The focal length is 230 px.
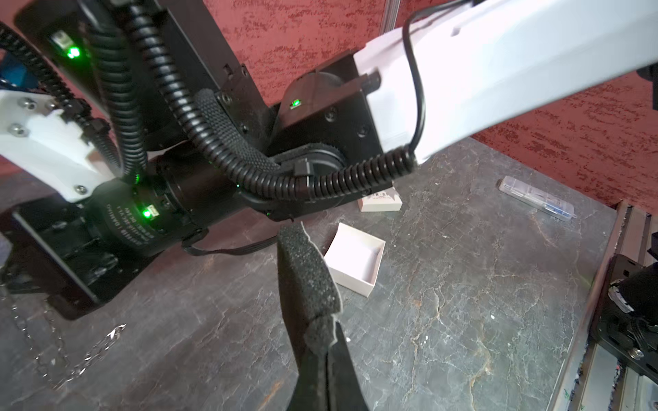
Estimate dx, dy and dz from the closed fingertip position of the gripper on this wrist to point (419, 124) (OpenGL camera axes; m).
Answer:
(0.041, 0.084, -0.007)

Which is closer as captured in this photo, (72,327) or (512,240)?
(72,327)

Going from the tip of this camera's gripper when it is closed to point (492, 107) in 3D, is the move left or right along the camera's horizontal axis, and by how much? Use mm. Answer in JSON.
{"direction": "right", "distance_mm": 75}

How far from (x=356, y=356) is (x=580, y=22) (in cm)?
28.8

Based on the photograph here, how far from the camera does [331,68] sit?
141 millimetres

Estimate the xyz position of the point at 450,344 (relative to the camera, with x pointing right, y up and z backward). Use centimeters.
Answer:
(14.8, -15.7, -27.6)

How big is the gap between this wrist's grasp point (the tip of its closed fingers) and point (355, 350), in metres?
0.199

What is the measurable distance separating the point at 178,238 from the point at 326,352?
12.9 cm

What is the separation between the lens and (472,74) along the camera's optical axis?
0.331ft

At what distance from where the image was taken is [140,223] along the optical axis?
14.2 centimetres

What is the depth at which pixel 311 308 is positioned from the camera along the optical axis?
0.282 ft

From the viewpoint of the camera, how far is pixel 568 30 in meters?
0.089

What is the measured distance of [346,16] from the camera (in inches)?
26.02

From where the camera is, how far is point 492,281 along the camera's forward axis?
341 mm

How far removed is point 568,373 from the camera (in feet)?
0.877

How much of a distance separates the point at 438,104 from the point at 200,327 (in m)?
0.303

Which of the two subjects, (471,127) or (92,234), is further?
(92,234)

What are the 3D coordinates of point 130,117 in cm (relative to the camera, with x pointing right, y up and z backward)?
(-8.6, 3.5, -10.1)

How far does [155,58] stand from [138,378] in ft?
0.923

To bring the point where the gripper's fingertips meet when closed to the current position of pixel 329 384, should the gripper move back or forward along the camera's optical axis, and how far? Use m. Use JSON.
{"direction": "back", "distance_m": 0.029}

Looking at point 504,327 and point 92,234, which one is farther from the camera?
point 504,327

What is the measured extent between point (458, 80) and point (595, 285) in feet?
1.525

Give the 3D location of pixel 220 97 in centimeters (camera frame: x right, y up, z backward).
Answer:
(-5.0, 4.7, -11.0)

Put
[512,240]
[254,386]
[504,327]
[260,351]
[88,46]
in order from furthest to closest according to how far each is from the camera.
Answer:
1. [512,240]
2. [504,327]
3. [260,351]
4. [254,386]
5. [88,46]

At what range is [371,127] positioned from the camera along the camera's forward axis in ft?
0.366

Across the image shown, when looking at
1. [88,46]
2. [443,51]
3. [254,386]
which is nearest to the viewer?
[88,46]

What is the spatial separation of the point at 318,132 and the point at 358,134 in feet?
0.065
